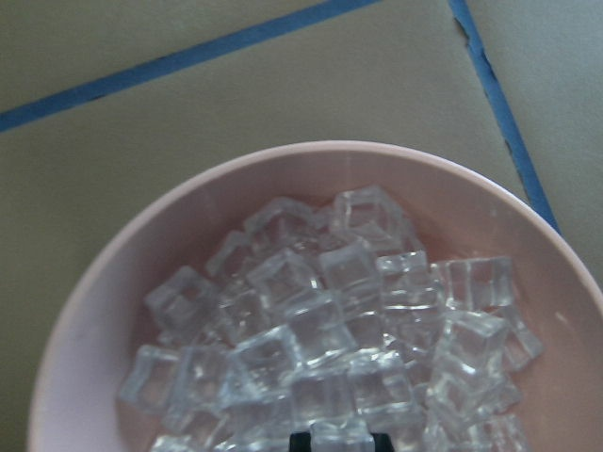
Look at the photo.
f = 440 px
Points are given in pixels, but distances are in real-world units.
> Distance, the point at (47, 139) to the point at (548, 426)?
0.321 metres.
> Check whether the distance from the camera to the point at (110, 341) exceeds 0.5 metres.
Nope.
> Camera distance of the point at (126, 378)?
0.206 metres.
> What is the distance between the camera and the point at (548, 426)?
0.215 metres.
